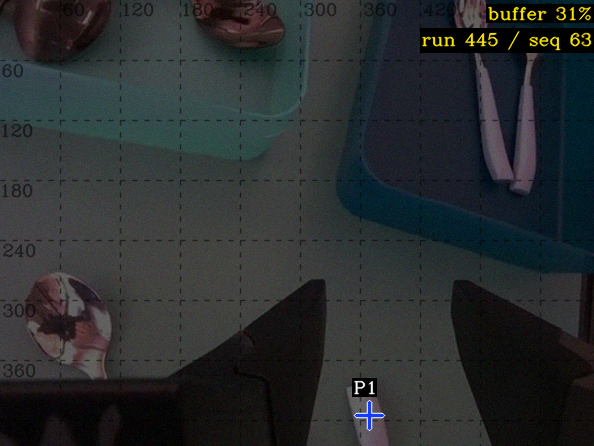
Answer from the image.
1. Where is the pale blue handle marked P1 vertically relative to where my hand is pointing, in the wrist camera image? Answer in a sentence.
From the hand camera's perspective, the pale blue handle marked P1 is offset from the gripper centerline by 11.0 cm down.
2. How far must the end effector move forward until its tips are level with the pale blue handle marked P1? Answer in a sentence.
The along-axis distance from the fingertips to the pale blue handle marked P1 works out to 6.7 cm.
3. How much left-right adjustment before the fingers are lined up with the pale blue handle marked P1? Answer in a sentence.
To line the gripper up with the pale blue handle marked P1, it needs to move 0.2 cm left.
